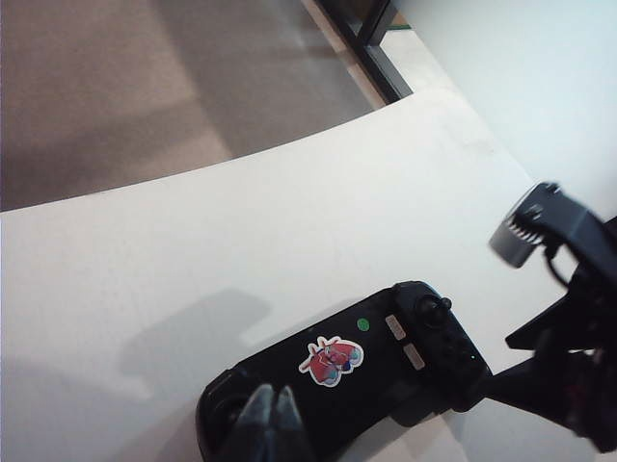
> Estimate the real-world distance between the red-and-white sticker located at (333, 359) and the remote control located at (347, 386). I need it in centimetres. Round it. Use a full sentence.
The actual distance between the red-and-white sticker located at (333, 359) and the remote control located at (347, 386) is close to 2 cm.
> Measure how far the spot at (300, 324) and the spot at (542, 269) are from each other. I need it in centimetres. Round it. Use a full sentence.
The spot at (300, 324) and the spot at (542, 269) sit about 29 cm from each other.
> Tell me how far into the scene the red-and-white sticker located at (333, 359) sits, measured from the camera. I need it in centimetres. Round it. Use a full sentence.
The estimated depth of the red-and-white sticker located at (333, 359) from the camera is 31 cm.
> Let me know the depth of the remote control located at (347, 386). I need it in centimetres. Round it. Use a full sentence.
The z-distance from the camera to the remote control located at (347, 386) is 31 cm.
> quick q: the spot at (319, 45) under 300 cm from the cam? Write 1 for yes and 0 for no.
1
